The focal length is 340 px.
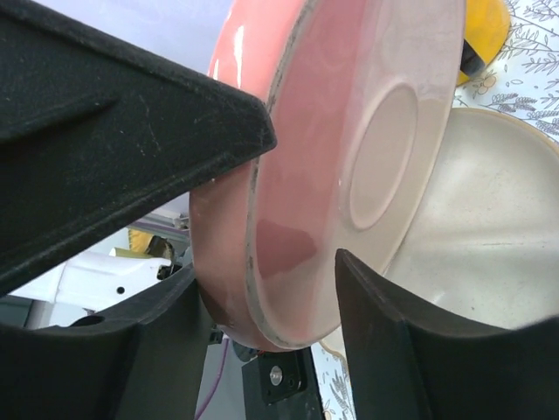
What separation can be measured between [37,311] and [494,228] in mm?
2276

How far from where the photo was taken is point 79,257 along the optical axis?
1.032ft

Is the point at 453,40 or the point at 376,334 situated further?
the point at 453,40

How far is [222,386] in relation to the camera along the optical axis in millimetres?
467

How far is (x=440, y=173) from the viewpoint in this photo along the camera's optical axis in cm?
26.0

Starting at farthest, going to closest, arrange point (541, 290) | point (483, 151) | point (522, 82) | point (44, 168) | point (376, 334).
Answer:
point (522, 82)
point (483, 151)
point (541, 290)
point (376, 334)
point (44, 168)

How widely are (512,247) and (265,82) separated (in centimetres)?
18.4

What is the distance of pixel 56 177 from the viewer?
0.066 meters

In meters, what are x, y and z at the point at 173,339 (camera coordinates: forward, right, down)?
(0.087, -0.027, 0.032)

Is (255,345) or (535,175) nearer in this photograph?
(255,345)

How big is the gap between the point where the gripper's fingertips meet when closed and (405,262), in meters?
0.134

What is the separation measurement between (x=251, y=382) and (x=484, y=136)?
0.363m

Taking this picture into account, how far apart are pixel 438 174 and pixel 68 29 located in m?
0.256

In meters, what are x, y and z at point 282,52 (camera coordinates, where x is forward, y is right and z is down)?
(0.080, 0.001, -0.038)

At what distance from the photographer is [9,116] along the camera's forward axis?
0.061 meters

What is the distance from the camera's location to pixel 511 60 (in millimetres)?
271

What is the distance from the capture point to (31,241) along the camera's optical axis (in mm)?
65

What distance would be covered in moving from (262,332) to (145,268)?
0.237 meters

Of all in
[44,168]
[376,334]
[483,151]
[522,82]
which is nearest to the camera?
[44,168]

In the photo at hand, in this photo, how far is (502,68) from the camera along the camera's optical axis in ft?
0.903

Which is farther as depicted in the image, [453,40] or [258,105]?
[453,40]

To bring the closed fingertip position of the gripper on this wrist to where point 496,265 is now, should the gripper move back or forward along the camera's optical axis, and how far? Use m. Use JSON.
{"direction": "forward", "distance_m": 0.054}

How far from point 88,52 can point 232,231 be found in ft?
0.168

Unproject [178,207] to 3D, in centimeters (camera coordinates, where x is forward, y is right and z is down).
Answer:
(71.4, -21.1, -1.3)

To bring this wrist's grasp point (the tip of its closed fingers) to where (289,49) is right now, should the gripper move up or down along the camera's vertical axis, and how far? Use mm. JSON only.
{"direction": "up", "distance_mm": 58}

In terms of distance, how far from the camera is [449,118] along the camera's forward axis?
246 mm

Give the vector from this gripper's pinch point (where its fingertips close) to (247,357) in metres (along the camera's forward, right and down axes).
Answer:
(0.290, -0.040, 0.165)
